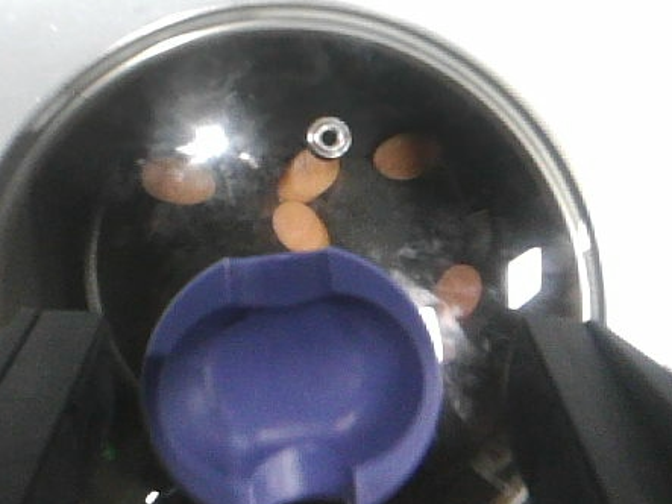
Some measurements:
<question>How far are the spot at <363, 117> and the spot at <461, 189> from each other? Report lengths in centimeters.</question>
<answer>4.5cm</answer>
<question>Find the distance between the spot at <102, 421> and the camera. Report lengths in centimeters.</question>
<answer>10.1cm</answer>
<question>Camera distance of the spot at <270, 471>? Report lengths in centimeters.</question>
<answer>15.6cm</answer>
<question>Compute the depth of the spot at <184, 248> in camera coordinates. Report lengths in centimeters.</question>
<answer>27.2cm</answer>
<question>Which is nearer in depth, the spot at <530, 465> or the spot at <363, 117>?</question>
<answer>the spot at <530, 465></answer>
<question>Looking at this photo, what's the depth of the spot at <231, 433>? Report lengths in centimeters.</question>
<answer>15.4cm</answer>
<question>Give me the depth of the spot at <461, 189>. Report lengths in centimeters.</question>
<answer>27.3cm</answer>
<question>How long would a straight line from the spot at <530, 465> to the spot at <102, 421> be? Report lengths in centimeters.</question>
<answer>5.7cm</answer>
